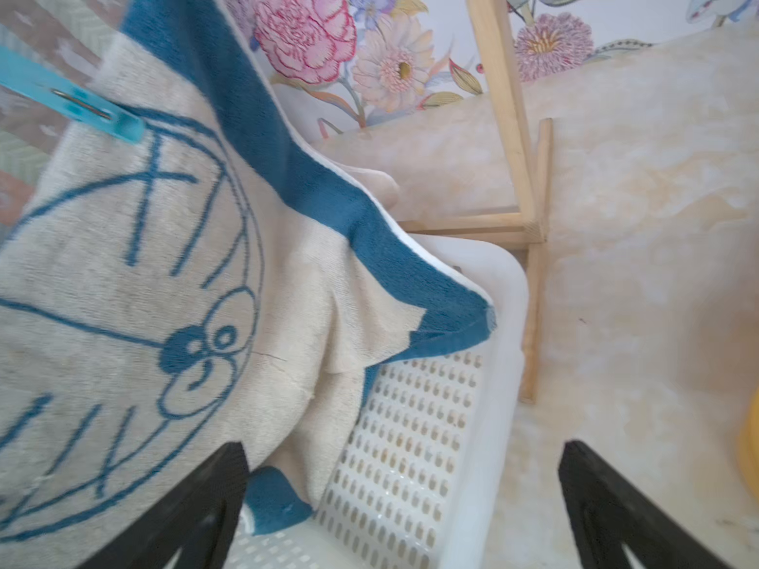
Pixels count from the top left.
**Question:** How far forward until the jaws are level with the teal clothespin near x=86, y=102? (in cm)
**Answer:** 10.8 cm.

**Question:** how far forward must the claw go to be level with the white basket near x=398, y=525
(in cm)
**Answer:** 8.7 cm.

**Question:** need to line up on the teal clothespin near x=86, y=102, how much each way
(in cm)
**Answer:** 15.0 cm to the left, 8.9 cm up.

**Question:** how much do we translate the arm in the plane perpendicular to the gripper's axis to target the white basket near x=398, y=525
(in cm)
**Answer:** 0.4 cm to the left, 18.9 cm down.

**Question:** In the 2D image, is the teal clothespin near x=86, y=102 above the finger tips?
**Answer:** Yes.

